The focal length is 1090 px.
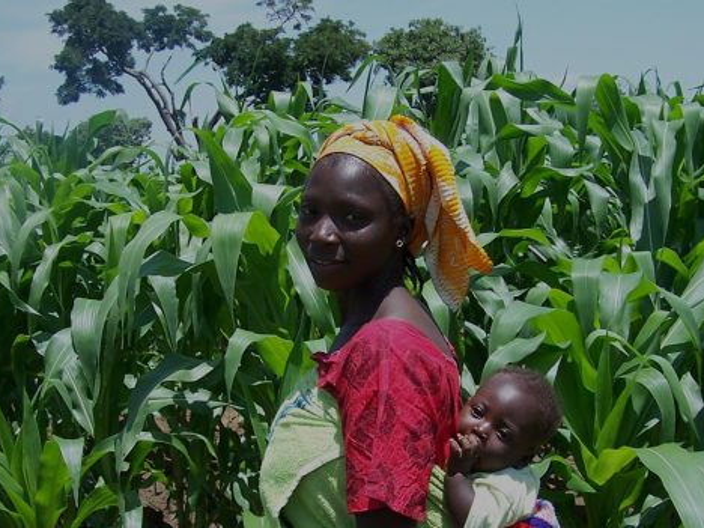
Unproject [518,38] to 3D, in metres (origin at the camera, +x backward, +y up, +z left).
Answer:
(-3.45, 0.71, -0.53)

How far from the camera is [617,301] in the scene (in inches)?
84.1

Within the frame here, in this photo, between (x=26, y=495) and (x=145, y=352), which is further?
(x=145, y=352)

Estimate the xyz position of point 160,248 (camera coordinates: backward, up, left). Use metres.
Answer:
(-2.61, 0.04, 0.46)

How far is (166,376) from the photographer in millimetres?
2221

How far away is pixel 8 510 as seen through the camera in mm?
2313

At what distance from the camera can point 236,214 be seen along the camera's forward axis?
2161 mm

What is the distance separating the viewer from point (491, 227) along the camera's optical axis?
2712 millimetres

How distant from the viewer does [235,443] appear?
2628 mm

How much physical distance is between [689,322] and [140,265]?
3.50 feet

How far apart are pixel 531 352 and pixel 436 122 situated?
1117 millimetres

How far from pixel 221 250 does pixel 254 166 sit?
746mm

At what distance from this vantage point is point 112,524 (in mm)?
2632

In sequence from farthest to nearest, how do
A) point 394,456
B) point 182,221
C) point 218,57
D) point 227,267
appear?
point 218,57
point 182,221
point 227,267
point 394,456

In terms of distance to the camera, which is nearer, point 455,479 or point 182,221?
point 455,479

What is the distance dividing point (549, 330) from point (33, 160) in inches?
87.7

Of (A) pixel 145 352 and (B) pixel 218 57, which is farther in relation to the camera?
(B) pixel 218 57

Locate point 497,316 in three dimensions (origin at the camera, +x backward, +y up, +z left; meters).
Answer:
(-2.10, -0.10, -0.28)

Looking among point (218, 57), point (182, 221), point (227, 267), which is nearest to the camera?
point (227, 267)

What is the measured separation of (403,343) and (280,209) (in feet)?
3.76

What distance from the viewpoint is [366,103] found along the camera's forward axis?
9.54 ft

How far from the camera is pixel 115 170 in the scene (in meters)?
4.11

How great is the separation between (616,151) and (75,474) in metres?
1.57
